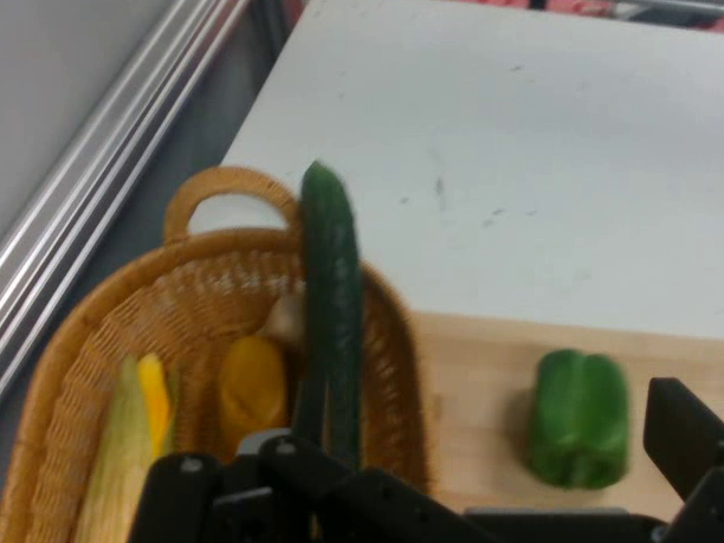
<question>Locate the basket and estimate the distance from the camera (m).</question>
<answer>(92, 374), 0.518 m</answer>
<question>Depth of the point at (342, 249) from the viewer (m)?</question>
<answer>0.469 m.</answer>
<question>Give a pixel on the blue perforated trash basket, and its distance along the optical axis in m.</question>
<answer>Not found.</answer>
